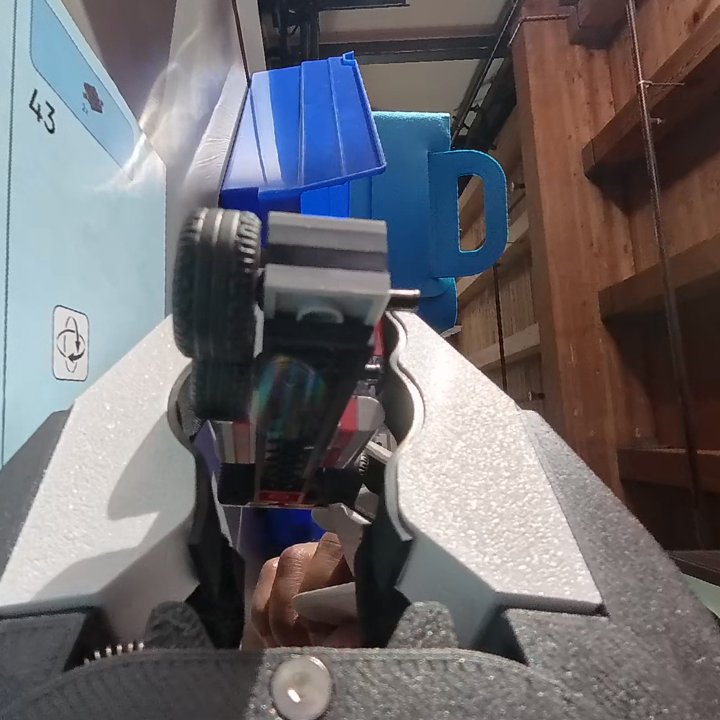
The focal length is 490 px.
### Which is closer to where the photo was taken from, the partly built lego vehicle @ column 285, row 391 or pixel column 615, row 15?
partly built lego vehicle @ column 285, row 391

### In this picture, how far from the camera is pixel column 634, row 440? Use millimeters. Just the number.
4090

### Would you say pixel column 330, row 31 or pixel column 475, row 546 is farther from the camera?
pixel column 330, row 31

